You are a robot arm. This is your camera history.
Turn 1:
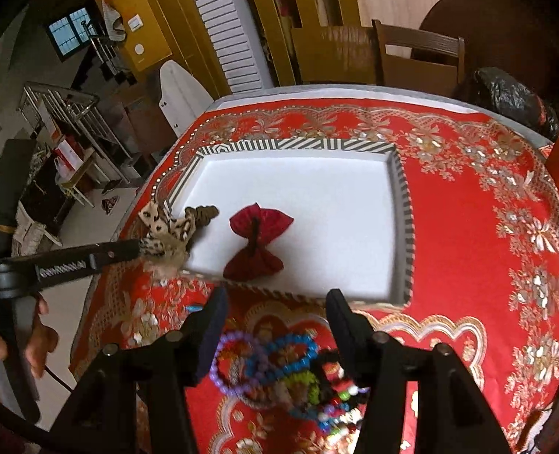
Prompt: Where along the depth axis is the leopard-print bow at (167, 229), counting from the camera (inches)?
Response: Roughly 9.0 in

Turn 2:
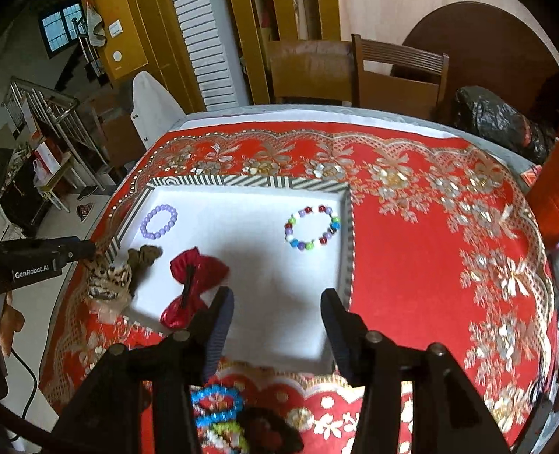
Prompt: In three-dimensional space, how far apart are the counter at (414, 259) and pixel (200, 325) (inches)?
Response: Roughly 10.1 in

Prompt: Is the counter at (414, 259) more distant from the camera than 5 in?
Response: Yes

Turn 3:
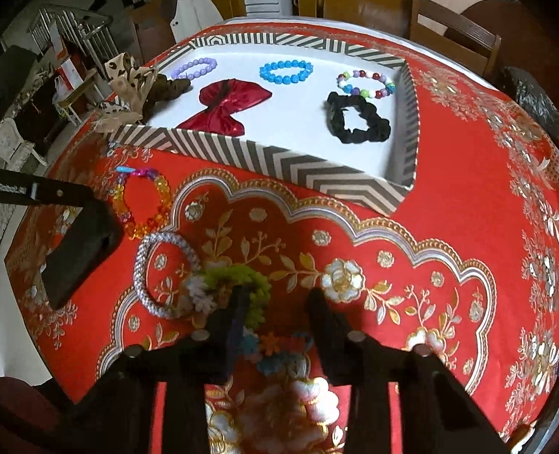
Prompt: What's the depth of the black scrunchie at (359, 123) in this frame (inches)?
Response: Roughly 7.3 in

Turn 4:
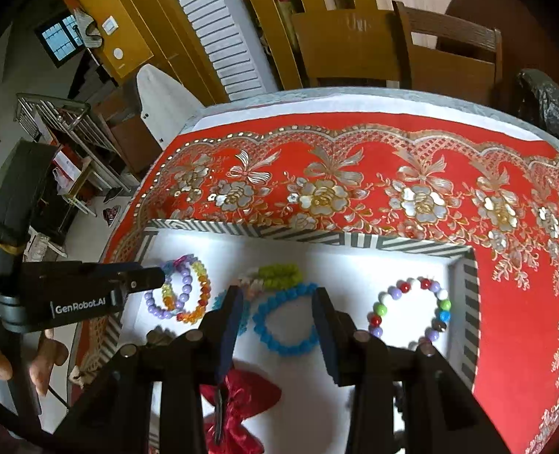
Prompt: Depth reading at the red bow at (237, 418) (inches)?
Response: Roughly 5.0 in

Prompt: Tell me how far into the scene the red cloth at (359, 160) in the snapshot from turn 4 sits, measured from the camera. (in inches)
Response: Roughly 9.7 in

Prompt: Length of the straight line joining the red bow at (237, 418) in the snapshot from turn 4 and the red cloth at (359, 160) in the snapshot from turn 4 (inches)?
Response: Roughly 11.2 in

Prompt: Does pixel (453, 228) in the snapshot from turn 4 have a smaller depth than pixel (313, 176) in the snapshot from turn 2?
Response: Yes

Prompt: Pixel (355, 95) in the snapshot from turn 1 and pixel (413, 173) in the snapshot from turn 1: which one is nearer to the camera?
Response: Pixel (413, 173) in the snapshot from turn 1

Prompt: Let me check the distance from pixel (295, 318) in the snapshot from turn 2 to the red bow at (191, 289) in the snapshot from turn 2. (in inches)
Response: Roughly 4.7 in

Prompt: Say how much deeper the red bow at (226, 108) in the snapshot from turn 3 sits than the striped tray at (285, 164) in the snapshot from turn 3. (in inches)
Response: Roughly 1.9 in

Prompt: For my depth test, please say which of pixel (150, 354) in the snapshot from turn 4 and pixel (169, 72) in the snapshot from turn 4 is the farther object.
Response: Pixel (169, 72) in the snapshot from turn 4

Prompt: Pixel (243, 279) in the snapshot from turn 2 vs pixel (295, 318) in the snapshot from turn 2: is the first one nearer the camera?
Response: No

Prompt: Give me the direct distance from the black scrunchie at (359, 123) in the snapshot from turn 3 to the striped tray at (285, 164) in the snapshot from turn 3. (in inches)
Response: Roughly 4.0 in

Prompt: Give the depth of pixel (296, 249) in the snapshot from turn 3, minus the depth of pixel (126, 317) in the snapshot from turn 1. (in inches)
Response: -4.5 in

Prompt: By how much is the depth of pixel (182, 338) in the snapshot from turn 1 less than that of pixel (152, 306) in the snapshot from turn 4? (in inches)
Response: 5.5 in

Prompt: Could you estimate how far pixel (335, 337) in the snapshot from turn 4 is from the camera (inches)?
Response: Roughly 3.1 in

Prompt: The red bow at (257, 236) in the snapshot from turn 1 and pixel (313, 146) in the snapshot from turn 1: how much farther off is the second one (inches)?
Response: Roughly 2.6 in

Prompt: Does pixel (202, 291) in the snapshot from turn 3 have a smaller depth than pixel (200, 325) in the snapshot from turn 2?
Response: No

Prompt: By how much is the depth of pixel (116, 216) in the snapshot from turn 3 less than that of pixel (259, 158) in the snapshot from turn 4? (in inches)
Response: 5.3 in

